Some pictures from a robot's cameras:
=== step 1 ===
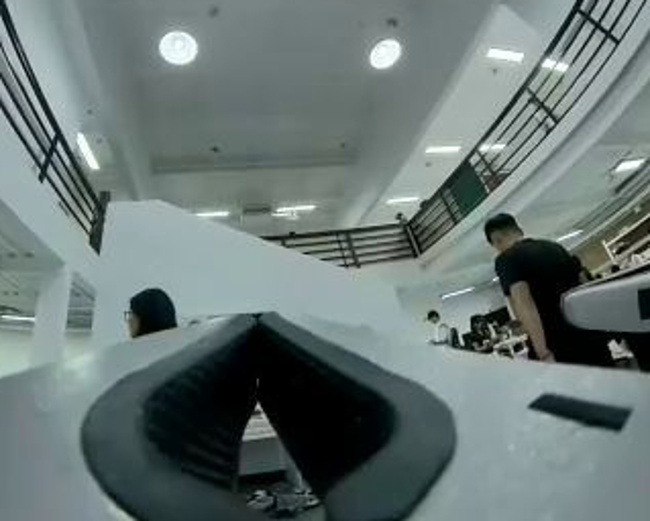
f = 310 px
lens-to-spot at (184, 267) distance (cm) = 378
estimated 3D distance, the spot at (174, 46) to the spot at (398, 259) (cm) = 591
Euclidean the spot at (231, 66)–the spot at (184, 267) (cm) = 359
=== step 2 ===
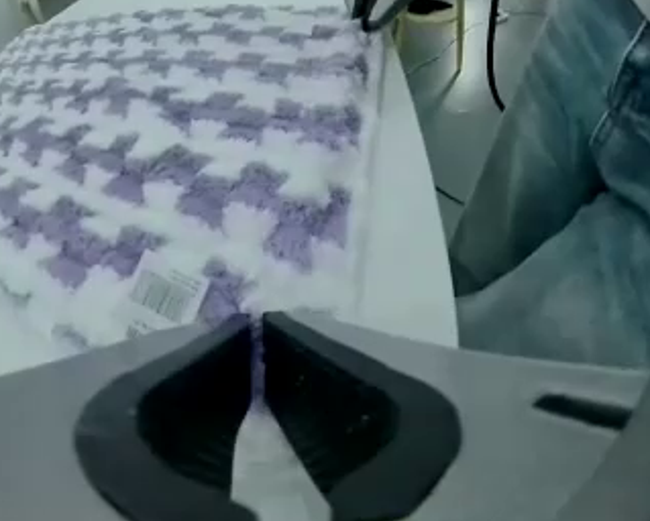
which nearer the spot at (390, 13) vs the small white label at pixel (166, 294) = small white label at pixel (166, 294)
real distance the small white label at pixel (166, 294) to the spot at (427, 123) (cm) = 133
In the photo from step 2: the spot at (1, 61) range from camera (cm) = 21
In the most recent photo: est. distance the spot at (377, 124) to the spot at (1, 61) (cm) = 51
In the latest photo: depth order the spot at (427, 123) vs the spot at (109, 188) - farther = spot at (427, 123)
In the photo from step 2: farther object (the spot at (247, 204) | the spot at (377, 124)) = spot at (377, 124)
